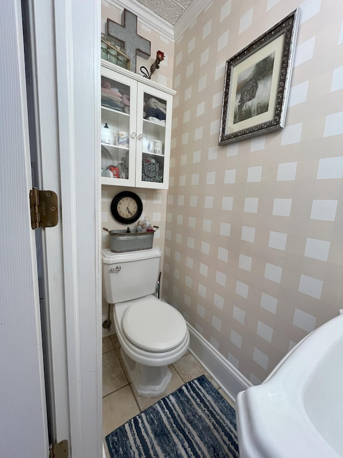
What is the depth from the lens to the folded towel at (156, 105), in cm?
125.0
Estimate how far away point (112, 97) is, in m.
1.128
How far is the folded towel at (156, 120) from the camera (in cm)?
127.5
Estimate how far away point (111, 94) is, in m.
1.121
